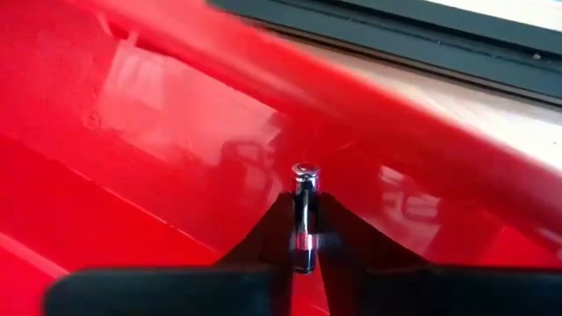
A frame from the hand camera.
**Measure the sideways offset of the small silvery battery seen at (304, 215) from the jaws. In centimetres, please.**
0.2 centimetres to the left

